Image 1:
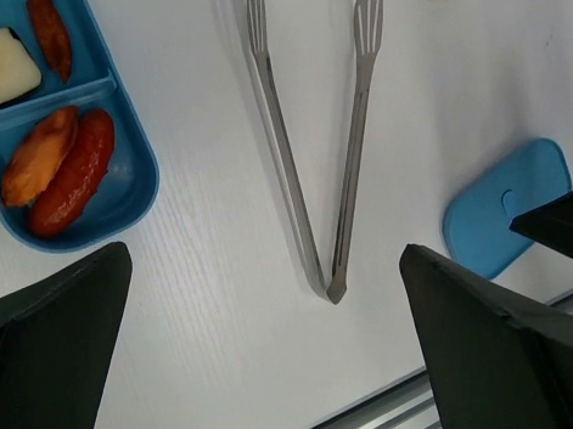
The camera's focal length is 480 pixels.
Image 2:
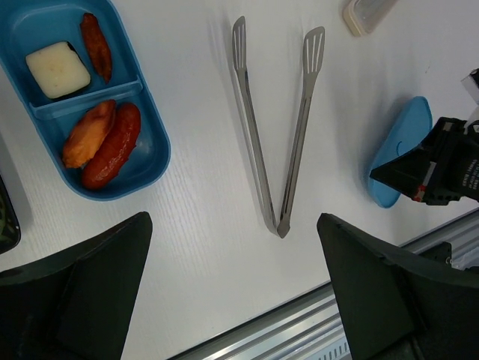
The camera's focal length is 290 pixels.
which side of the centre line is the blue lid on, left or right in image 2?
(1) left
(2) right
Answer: (2)
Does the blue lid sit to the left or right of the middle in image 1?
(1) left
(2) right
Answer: (2)
